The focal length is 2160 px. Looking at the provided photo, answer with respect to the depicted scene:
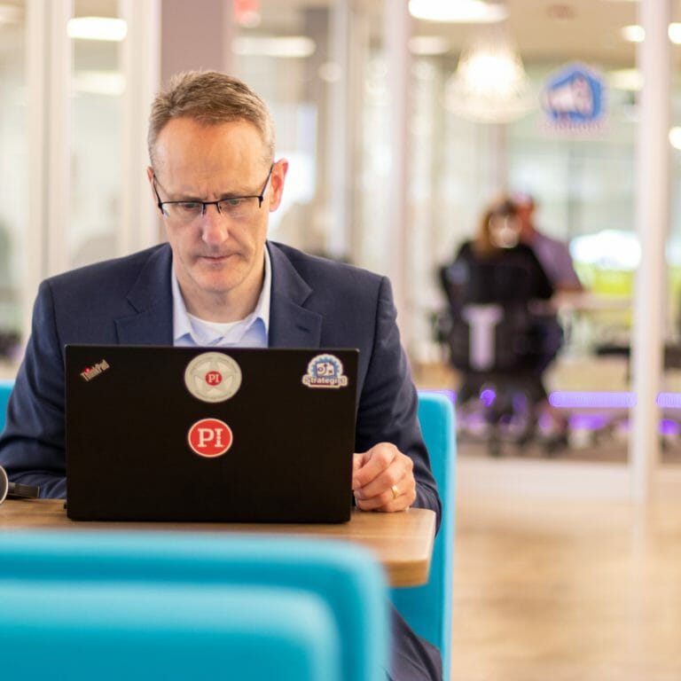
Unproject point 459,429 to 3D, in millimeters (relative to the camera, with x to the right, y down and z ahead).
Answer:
(698, 521, 12619)

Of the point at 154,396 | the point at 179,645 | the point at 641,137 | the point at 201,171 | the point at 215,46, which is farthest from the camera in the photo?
the point at 641,137

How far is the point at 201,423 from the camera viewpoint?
246cm

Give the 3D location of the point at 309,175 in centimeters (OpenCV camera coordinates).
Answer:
(-22, -120, 1565)

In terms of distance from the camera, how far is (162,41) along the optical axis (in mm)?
6559

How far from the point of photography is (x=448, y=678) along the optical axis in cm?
363

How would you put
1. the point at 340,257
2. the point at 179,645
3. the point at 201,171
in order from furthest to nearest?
1. the point at 340,257
2. the point at 201,171
3. the point at 179,645

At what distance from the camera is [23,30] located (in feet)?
19.8

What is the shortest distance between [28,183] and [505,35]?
7.76 metres

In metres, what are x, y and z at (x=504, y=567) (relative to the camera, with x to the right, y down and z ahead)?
(0.64, 0.88, 8.37)

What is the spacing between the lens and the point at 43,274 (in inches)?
242

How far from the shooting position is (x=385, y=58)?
11735 mm

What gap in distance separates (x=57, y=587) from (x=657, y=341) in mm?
9884

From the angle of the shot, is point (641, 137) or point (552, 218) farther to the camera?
point (552, 218)

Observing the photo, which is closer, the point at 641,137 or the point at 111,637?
the point at 111,637

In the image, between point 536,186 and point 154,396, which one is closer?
point 154,396

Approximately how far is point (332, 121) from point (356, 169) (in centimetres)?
52

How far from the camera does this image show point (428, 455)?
3.42 m

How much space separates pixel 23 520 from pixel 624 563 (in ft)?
19.9

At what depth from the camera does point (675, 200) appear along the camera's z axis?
41.0 ft

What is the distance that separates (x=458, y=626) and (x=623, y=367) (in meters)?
5.14

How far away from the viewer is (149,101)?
639 centimetres

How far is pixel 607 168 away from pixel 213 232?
10.0m
